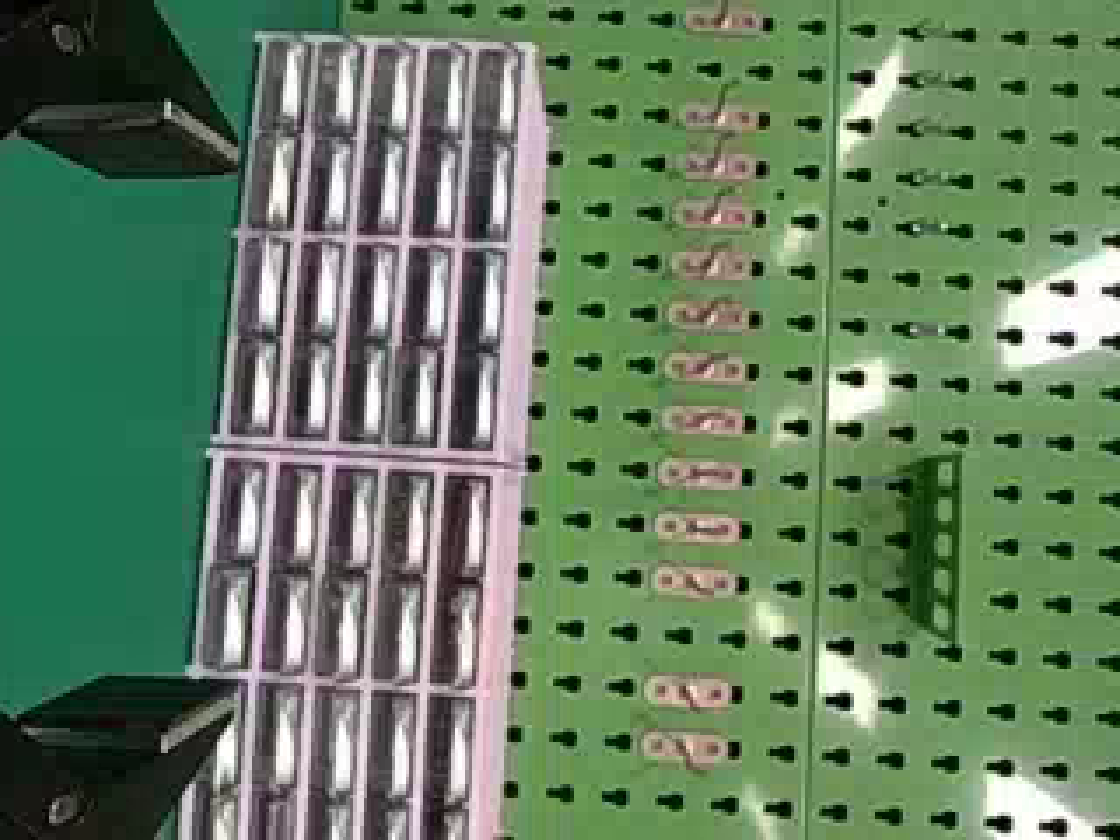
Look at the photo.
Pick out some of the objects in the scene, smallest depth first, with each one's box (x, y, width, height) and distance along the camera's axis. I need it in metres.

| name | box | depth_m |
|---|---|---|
| shiny metal part | [312, 690, 48, 112] | 0.544 |
| shiny metal part | [203, 567, 53, 105] | 0.545 |
| shiny metal part | [266, 570, 46, 106] | 0.547 |
| shiny metal part | [315, 574, 53, 108] | 0.547 |
| shiny metal part | [273, 466, 49, 98] | 0.555 |
| shiny metal part | [329, 469, 49, 98] | 0.556 |
| shiny metal part | [234, 340, 46, 94] | 0.563 |
| shiny metal part | [238, 238, 52, 98] | 0.568 |
| shiny metal part | [248, 136, 50, 95] | 0.570 |
| shiny metal part | [308, 140, 46, 91] | 0.577 |
| shiny metal part | [315, 42, 45, 91] | 0.577 |

